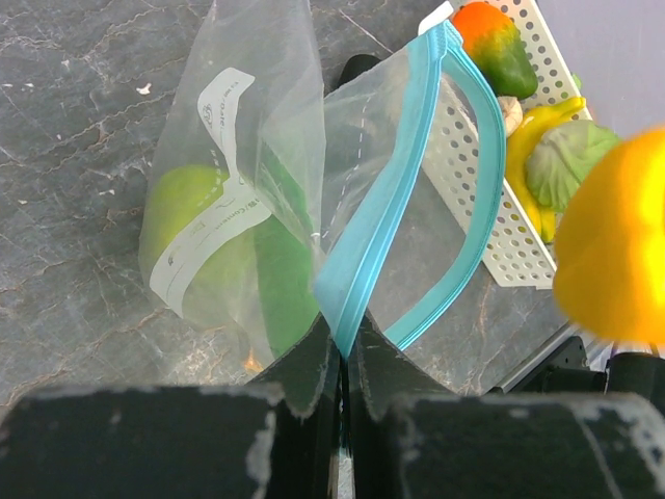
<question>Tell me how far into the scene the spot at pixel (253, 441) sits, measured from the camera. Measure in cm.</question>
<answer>~3.2 cm</answer>
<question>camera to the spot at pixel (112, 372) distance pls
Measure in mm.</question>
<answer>~278 mm</answer>
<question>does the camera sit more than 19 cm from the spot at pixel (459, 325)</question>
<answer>yes</answer>
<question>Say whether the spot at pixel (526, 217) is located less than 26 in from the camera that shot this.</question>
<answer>yes</answer>
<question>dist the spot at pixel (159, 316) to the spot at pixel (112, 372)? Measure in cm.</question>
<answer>~4.2 cm</answer>
